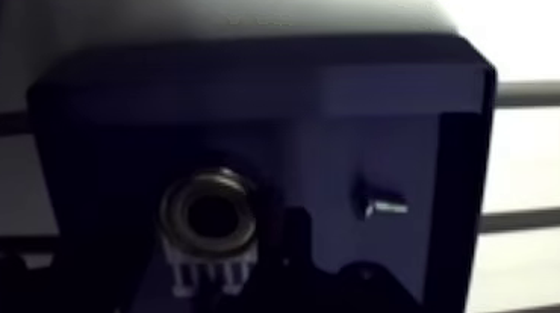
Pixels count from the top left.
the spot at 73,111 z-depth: 15 centimeters
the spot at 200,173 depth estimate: 17 centimeters
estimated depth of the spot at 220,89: 14 centimeters
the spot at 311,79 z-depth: 14 centimeters
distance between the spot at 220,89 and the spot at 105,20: 5 centimeters
